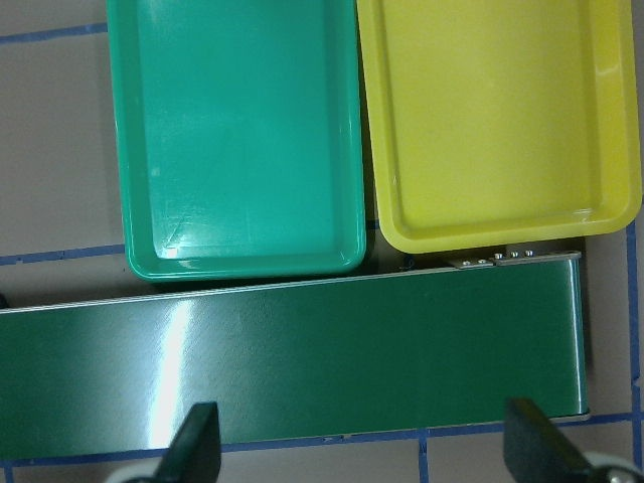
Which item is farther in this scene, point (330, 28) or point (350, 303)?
point (330, 28)

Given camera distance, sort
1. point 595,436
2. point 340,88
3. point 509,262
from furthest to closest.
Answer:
point 595,436, point 340,88, point 509,262

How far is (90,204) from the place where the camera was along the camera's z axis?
51.3cm

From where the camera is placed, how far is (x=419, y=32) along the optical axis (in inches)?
19.09

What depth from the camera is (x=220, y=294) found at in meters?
0.445

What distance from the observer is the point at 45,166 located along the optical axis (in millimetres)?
511

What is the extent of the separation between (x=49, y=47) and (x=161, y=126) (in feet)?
0.485

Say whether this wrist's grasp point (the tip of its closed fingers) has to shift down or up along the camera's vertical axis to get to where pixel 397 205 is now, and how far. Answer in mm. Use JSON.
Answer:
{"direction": "up", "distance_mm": 95}

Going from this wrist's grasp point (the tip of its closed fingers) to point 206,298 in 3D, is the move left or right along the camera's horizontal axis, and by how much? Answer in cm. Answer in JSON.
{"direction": "left", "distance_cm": 12.3}

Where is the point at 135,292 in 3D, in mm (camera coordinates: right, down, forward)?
(-209, 56, 520)

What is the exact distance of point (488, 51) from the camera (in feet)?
1.591

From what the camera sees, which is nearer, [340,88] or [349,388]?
[349,388]

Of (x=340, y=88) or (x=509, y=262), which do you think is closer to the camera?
(x=509, y=262)

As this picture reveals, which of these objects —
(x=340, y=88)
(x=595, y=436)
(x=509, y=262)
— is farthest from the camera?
(x=595, y=436)

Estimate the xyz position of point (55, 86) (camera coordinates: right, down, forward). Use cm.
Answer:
(-28.9, -16.8, 50.2)

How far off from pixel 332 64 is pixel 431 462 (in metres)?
0.448

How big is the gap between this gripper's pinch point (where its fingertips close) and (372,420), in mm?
314

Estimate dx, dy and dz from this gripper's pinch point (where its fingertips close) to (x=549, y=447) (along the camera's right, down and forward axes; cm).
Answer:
(4.4, -0.7, -4.5)

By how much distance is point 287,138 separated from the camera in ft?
1.633

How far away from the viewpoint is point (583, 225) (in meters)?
0.468

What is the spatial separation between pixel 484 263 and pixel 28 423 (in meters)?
0.473

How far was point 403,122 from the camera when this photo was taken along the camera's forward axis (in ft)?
1.618

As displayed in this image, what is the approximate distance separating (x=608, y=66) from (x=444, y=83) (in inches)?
6.42

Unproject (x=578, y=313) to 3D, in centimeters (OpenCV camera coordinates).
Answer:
(23.9, 6.8, 43.9)

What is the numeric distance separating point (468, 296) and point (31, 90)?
0.504 m

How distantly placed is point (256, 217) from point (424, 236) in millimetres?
179

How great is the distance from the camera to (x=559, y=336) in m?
0.440
